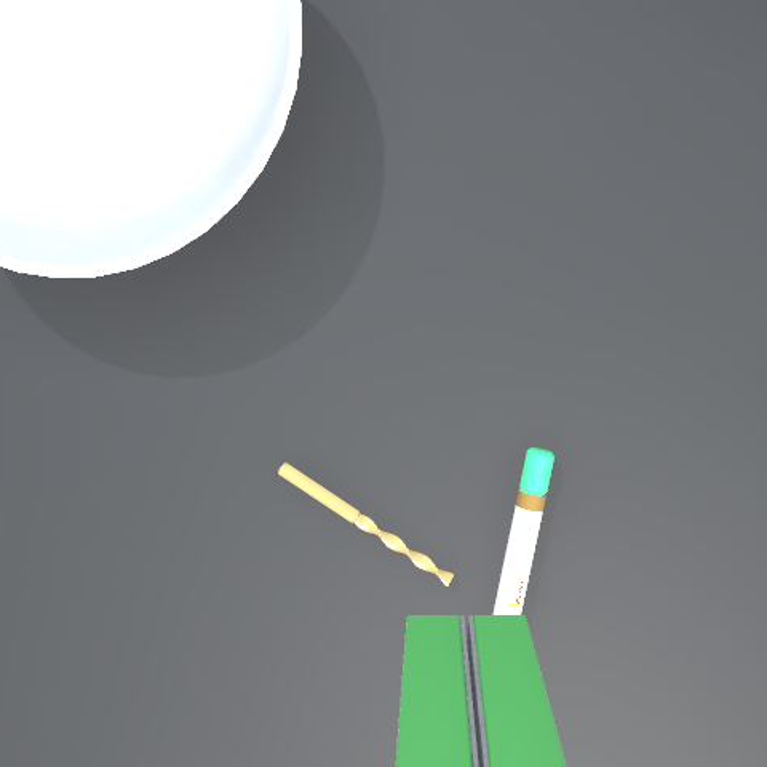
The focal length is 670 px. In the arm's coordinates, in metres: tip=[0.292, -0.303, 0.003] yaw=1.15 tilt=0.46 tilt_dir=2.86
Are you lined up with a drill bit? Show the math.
Drill bit: at (360, 520)
Spot straight below the gripper: (460, 539)
Error right in the picture ≈ -0.029 m
Error up in the picture ≈ 0.006 m
Picture right, in the arm's axes = (cos(yaw), sin(yaw)) = (cos(1.15), sin(1.15)) = (0.408, 0.913)
Picture up, in the arm's axes = (-sin(yaw), cos(yaw)) = (-0.913, 0.408)
Move = error right × picture right + error up × picture up = -0.029 × (0.408, 0.913) + 0.006 × (-0.913, 0.408) = (-0.017, -0.024) m
Goal = tip + move = (0.292, -0.303) + (-0.017, -0.024) = (0.275, -0.327) m
Distance to move = √((-0.017)² + (-0.024)²) = 0.029 m
Lined up (within 0.02 m)? 0.029 ≥ 0.02, so no
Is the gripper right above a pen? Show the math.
Pen: at (524, 532)
Spot straight below the gripper: (460, 539)
Error right in the picture ≈ 0.018 m
Error up in the picture ≈ 0.004 m
Picture right, in the arm's axes = (cos(yaw), sin(yaw)) = (cos(1.15), sin(1.15)) = (0.408, 0.913)
Picture up, in the arm's axes = (-sin(yaw), cos(yaw)) = (-0.913, 0.408)
Move = error right × picture right + error up × picture up = 0.018 × (0.408, 0.913) + 0.004 × (-0.913, 0.408) = (0.004, 0.018) m
Goal = tip + move = (0.292, -0.303) + (0.004, 0.018) = (0.296, -0.285) m
Distance to move = √(0.004² + 0.018²) = 0.018 m
Lined up (within 0.02 m)? 0.018 < 0.02, so yes
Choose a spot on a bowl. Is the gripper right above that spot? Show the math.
Bowl: at (71, 119)
Spot straight below the gripper: (460, 539)
Error right in the picture ≈ -0.113 m
Error up in the picture ≈ 0.123 m
Picture right, in the arm's axes = (cos(yaw), sin(yaw)) = (cos(1.15), sin(1.15)) = (0.408, 0.913)
Picture up, in the arm's axes = (-sin(yaw), cos(yaw)) = (-0.913, 0.408)
Move = error right × picture right + error up × picture up = -0.113 × (0.408, 0.913) + 0.123 × (-0.913, 0.408) = (-0.158, -0.053) m
Goal = tip + move = (0.292, -0.303) + (-0.158, -0.053) = (0.134, -0.356) m
Distance to move = √((-0.158)² + (-0.053)²) = 0.167 m
Lined up (within 0.02 m)? 0.167 ≥ 0.02, so no
